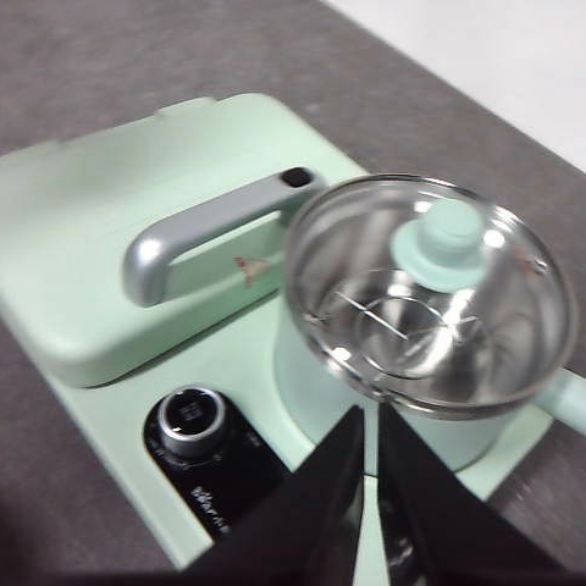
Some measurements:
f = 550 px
What's the sideways correction so the jaws line up with the steamer near (427, 365)? A rough figure will do. Tell me briefly.
=> 36 mm right, more or less.
Please estimate how far the steamer near (427, 365) lies ahead of the gripper tips along its pointing axis. A rough figure will do. Answer in a sentence.
=> The steamer near (427, 365) is 192 mm ahead.
